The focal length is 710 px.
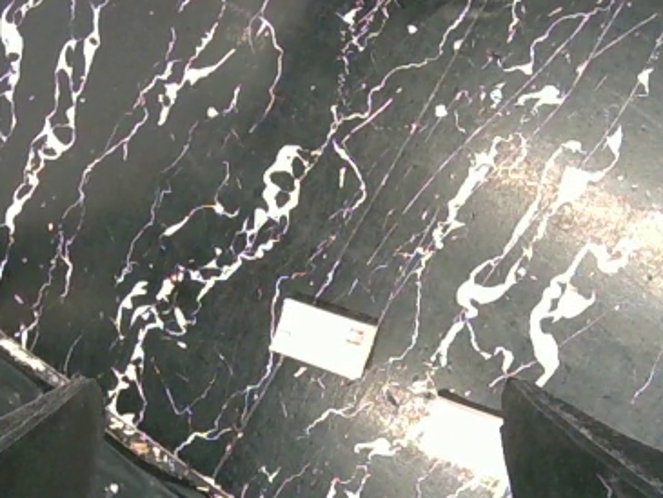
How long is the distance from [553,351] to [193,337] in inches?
8.22

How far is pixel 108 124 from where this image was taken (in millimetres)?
454

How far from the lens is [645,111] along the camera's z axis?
1.218 ft

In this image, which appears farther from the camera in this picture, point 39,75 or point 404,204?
point 39,75

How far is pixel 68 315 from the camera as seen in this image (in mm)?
456

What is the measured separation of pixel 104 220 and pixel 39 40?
12.9 centimetres

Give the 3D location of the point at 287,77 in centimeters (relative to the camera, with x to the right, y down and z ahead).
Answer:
(-2.6, -9.9, 42.3)

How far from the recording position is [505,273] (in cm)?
38.5

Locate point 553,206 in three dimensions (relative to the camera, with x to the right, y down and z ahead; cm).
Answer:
(11.6, -2.2, 38.1)

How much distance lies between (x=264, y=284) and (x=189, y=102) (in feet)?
0.396

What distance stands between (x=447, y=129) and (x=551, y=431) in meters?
0.294

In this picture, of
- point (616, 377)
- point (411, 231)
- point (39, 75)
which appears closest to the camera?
point (616, 377)

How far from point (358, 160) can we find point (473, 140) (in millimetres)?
64

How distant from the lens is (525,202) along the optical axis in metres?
0.384

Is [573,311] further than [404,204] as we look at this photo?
No

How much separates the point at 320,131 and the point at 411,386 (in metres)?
0.154

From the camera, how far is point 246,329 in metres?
0.423

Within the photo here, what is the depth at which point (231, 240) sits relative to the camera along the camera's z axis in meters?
0.428

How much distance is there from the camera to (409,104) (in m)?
0.403

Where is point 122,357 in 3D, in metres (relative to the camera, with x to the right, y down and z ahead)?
(-0.133, 0.069, 0.445)

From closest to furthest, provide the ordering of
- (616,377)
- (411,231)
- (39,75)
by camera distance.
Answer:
(616,377) < (411,231) < (39,75)

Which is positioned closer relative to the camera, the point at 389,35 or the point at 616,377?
the point at 616,377

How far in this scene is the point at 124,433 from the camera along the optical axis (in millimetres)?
443
